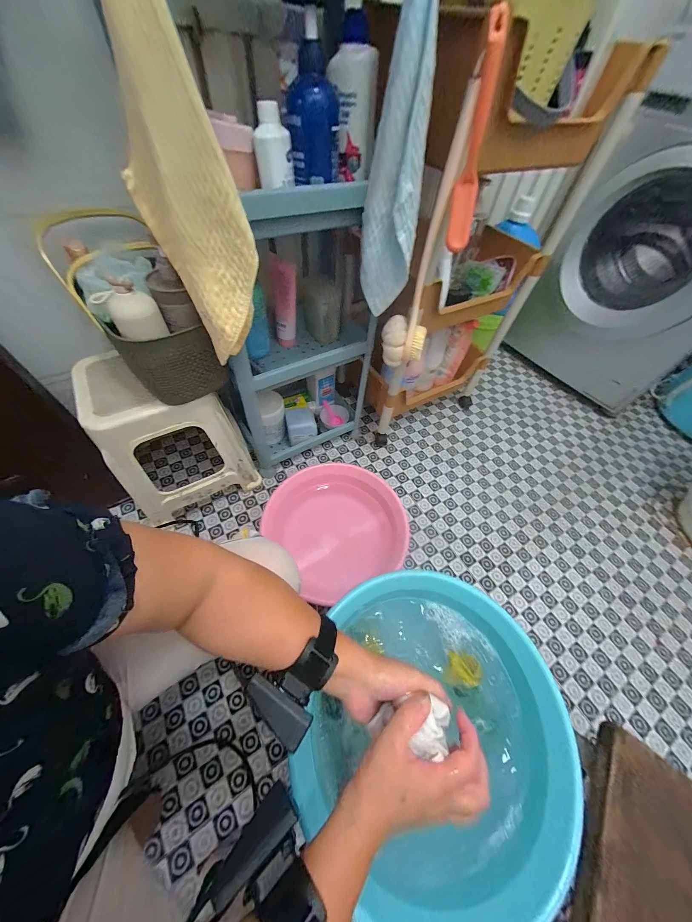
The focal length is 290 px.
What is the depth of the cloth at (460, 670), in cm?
44.3
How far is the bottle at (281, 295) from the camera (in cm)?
69.5
